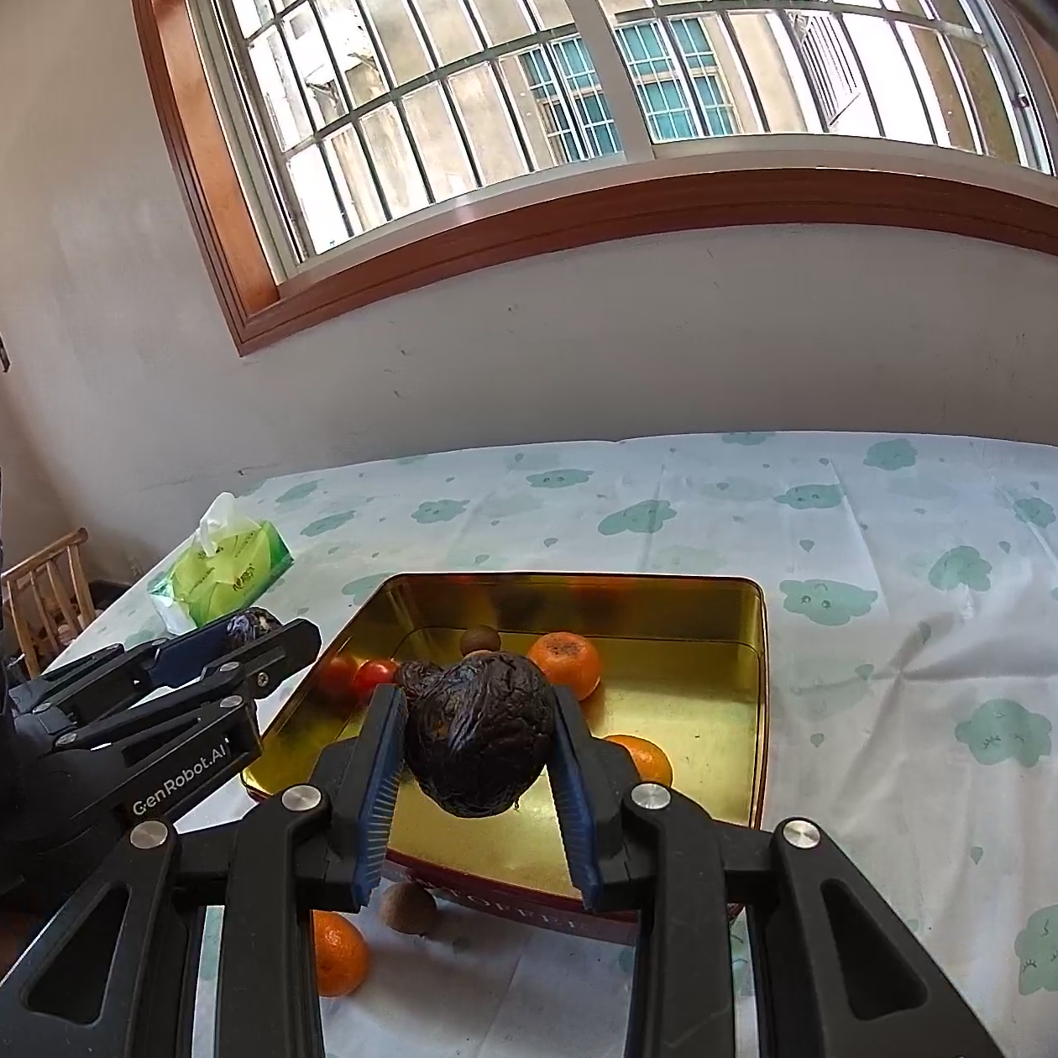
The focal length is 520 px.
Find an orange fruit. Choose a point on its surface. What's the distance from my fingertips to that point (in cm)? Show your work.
Where the fingertips would meet: at (477, 710), depth ≈ 12.9 cm
Orange fruit: at (569, 662), depth ≈ 26.1 cm
Ahead = object depth − fingertip depth = 26.1 − 12.9 = 13.2 cm
Right of the fingertips ≈ 4.9 cm
Down from the fingertips ≈ 1.2 cm
Straight-line distance = √(ahead² + right² + down²) = √(13.2² + 4.9² + 1.2²) = 14.1 cm
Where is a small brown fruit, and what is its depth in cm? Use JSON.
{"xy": [406, 904], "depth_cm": 18.2}
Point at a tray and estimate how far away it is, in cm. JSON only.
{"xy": [682, 646], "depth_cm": 28.0}
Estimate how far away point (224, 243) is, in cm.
73.4
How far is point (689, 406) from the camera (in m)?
0.591
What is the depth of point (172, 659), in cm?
18.2
